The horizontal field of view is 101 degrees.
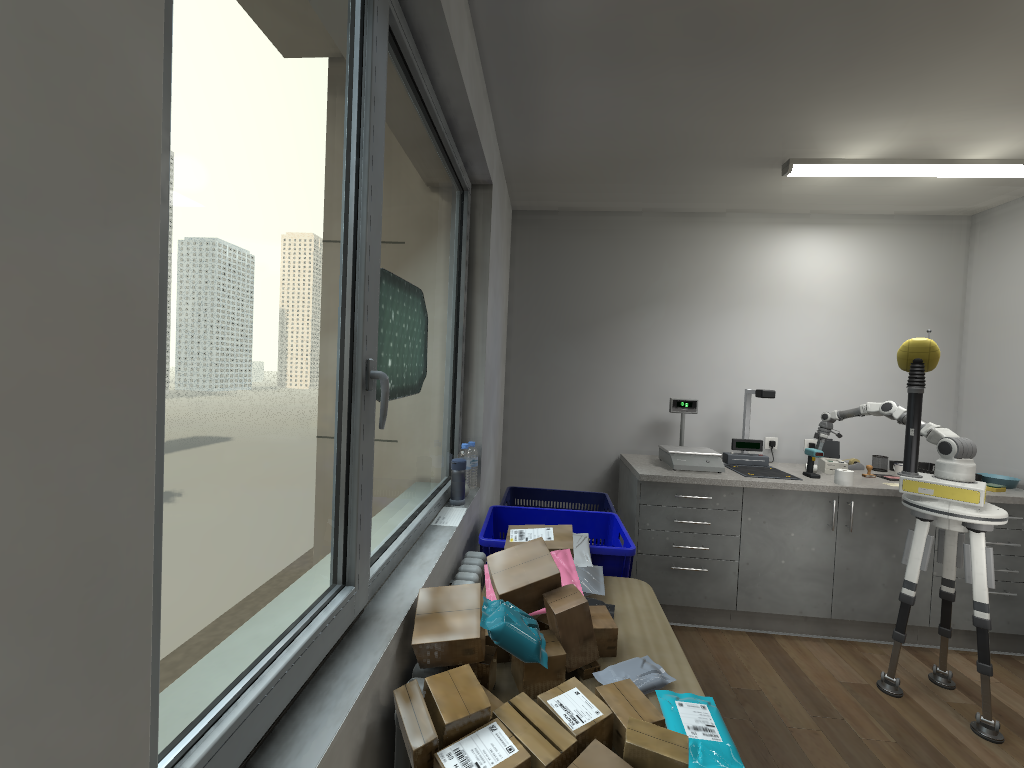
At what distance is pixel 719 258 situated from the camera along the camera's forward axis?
292.8cm

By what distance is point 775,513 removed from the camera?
2378 millimetres

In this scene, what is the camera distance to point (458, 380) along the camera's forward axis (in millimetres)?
2024

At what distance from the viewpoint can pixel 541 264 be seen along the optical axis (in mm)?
3029

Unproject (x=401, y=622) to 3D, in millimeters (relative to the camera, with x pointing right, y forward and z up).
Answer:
(-250, 954, -539)

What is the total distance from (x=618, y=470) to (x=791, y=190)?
2063mm

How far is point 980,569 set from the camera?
182.8 centimetres

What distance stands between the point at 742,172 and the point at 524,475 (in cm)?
231.2

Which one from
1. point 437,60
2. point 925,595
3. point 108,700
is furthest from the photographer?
point 925,595

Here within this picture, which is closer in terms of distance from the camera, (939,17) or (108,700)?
(108,700)

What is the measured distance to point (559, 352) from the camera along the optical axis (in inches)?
119.42

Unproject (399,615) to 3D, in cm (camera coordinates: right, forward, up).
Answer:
(-26.1, 97.9, -53.6)

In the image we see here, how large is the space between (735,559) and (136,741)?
2697 mm

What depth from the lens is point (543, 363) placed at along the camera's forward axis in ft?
9.99

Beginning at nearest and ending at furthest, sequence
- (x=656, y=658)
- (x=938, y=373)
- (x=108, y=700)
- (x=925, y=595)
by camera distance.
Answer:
1. (x=108, y=700)
2. (x=656, y=658)
3. (x=925, y=595)
4. (x=938, y=373)

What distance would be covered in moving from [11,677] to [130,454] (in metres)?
0.14

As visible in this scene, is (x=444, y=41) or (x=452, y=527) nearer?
(x=444, y=41)

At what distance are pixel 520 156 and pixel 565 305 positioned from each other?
1.05 meters

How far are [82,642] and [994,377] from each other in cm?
400.7

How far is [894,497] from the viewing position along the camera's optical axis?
2.33 metres

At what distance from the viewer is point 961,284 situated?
9.206 feet

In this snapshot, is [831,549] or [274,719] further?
[831,549]

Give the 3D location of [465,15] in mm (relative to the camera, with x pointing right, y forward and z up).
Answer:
(-144, 1312, 1144)
